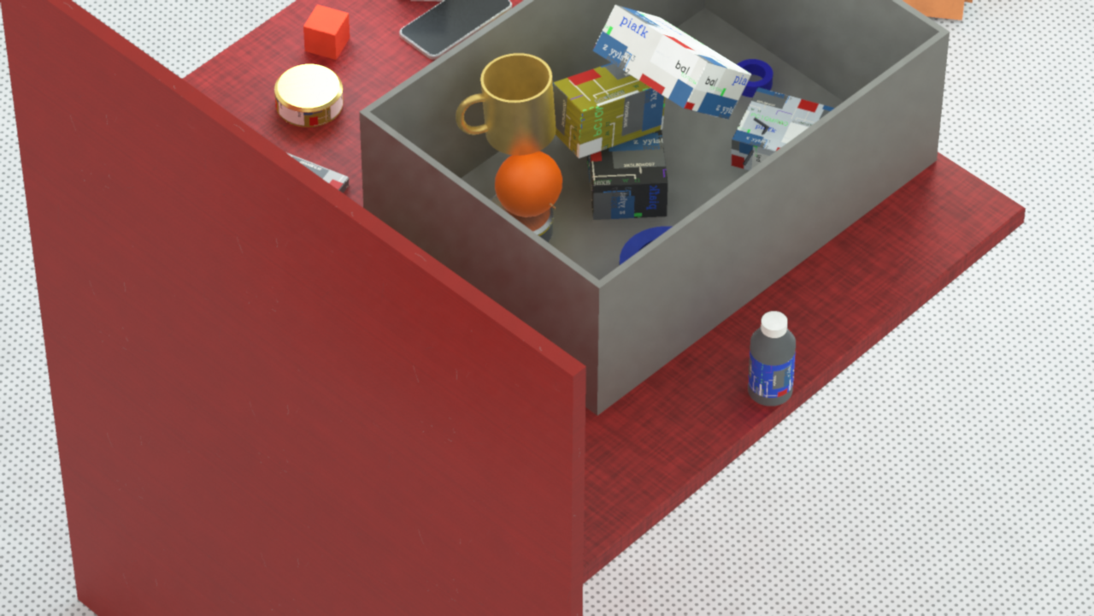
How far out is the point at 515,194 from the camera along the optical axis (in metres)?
5.01

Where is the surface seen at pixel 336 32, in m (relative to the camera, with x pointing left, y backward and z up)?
(0.267, -5.276, 0.349)

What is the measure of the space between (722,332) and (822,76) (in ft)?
1.44

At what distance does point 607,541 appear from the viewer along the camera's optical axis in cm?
477.0

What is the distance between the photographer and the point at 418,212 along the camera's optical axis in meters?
4.96

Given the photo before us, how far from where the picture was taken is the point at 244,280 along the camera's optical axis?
4.88 meters

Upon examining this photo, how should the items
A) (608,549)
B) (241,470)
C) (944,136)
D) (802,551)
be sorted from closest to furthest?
1. (608,549)
2. (241,470)
3. (802,551)
4. (944,136)

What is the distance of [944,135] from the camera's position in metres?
6.39

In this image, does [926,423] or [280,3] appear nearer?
[926,423]

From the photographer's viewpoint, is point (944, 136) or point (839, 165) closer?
point (839, 165)

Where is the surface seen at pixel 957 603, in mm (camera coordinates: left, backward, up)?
(-569, -5771, -409)

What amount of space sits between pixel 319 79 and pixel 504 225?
511mm

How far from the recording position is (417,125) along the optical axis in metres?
5.02

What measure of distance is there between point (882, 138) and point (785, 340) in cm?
34.0

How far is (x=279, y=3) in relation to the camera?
658.5 cm

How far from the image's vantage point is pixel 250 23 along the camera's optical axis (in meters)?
6.55

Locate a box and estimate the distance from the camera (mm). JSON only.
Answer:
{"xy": [672, 62], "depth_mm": 4958}

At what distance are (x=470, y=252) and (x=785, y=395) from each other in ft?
1.34
